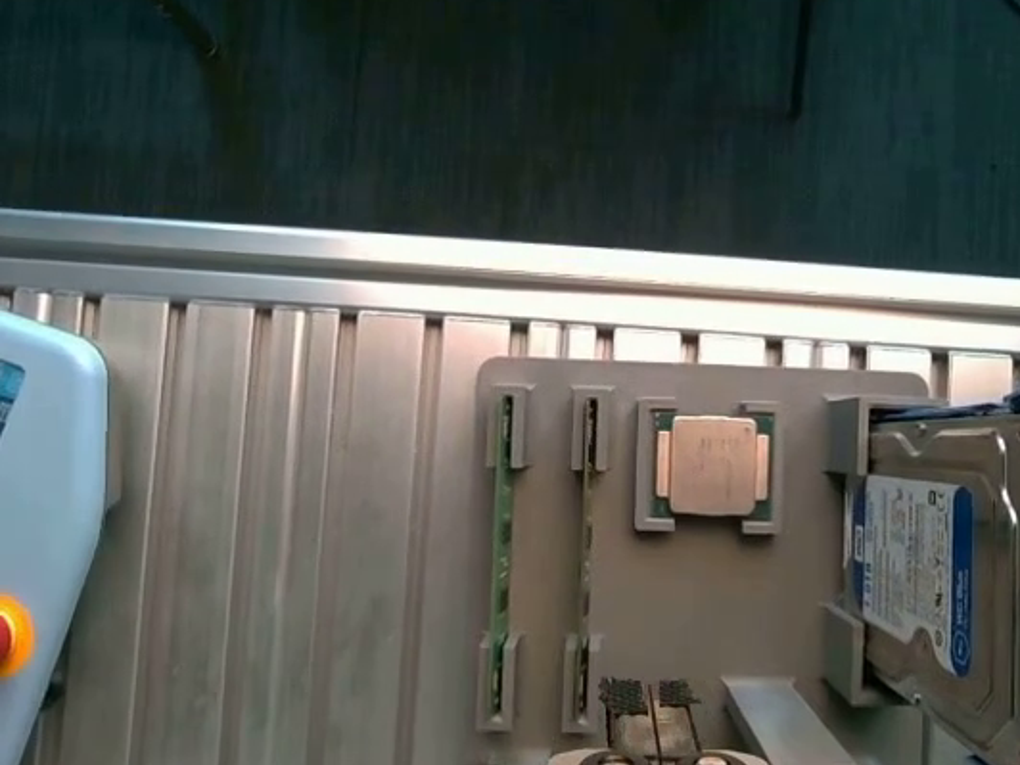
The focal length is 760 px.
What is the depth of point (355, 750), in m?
0.340
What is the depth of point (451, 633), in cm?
34.3
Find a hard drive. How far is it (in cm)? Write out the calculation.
Pixel: (982, 606)
Endpoints: (979, 413), (979, 756)
Span in the image = 756 − 413 = 343 px
Real span ≈ 10.1 cm
Distance = focal length × real span ÷ span in the image = 760 × 10.1 ÷ 343 = 22.4 cm
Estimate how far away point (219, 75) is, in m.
1.204
